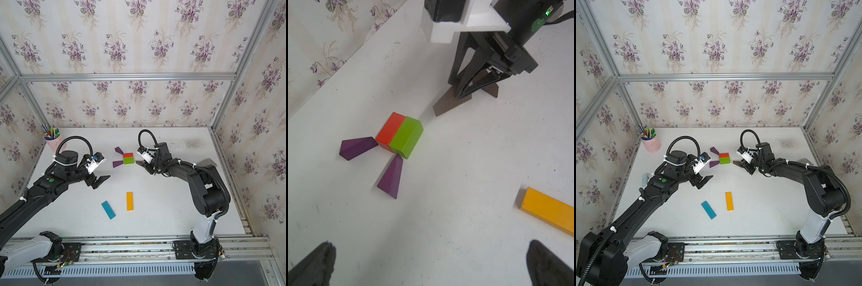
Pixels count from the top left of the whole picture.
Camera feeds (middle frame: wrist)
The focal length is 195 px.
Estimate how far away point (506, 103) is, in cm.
34.9
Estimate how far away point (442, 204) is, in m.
0.291
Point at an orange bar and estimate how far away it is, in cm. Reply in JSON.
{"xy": [562, 217], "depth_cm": 24.1}
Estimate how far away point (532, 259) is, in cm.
9.0
